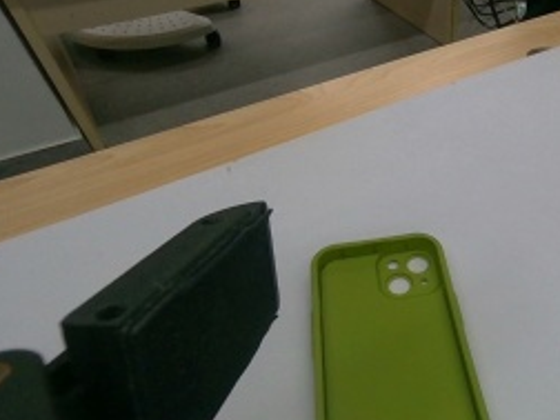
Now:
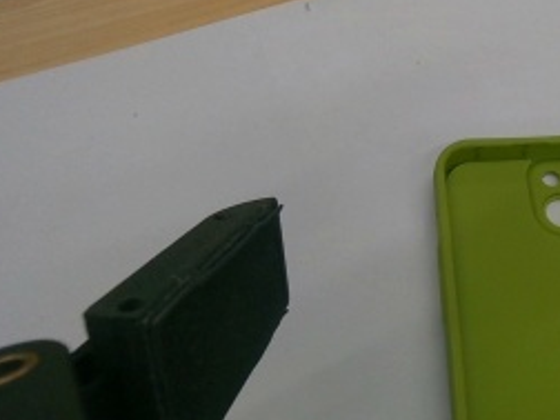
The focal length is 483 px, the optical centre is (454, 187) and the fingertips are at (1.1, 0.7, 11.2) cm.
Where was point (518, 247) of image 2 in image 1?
[368, 310]
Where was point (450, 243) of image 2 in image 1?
[319, 314]
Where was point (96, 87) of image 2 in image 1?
[71, 239]
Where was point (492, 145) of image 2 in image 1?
[351, 246]
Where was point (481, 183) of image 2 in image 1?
[344, 272]
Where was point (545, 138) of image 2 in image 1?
[386, 238]
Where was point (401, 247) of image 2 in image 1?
[287, 325]
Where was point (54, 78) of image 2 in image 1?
[38, 236]
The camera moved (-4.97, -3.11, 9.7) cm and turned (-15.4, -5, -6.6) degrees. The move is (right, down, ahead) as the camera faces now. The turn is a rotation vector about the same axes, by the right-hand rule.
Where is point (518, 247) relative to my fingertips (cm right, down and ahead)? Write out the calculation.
In image 1: (368, 310)
Lens distortion: small
With the camera's turn undone = (368, 310) rotated by (15.4, 5, 6.6) degrees = (407, 169)
Parallax in x = 407 - 518 = -111 px
Pixels from centre = 407 - 454 = -47 px
Depth = (focal length * move right - pixels from centre * move ahead) / parallax = (483 * (-4.97) - (-47) * 9.7) / (-111) = (-2400.51 - (-455.9)) / (-111) = -1944.61 / (-111) = 17.5 cm
Right of the camera = (x - centre x) * depth / focal length = (518 - 454) * 17.5 / 483 = 2.3 cm
Down from the camera = (y - centre y) * depth / focal length = (247 - 187) * 17.5 / 483 = 2.2 cm
Offset = (right, down, depth) - fingertips = (2.3, 2.2, 17.5) - (1.1, 0.7, 11.2) = (1.2, 1.5, 6.3) cm
Would closing now pinch that exact spot? no
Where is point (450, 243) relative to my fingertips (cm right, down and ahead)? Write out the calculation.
In image 1: (319, 314)
Lens distortion: small
With the camera's turn undone = (319, 314) rotated by (15.4, 5, 6.6) degrees = (361, 167)
Parallax in x = 361 - 450 = -89 px
Pixels from centre = 361 - 454 = -93 px
Depth = (focal length * move right - pixels from centre * move ahead) / parallax = (483 * (-4.97) - (-93) * 9.7) / (-89) = (-2400.51 - (-902.1)) / (-89) = -1498.41 / (-89) = 16.8 cm
Right of the camera = (x - centre x) * depth / focal length = (450 - 454) * 16.8 / 483 = -0.1 cm
Down from the camera = (y - centre y) * depth / focal length = (243 - 187) * 16.8 / 483 = 1.9 cm
Offset = (right, down, depth) - fingertips = (-0.1, 1.9, 16.8) - (1.1, 0.7, 11.2) = (-1.2, 1.2, 5.6) cm
Would closing now pinch that exact spot? no
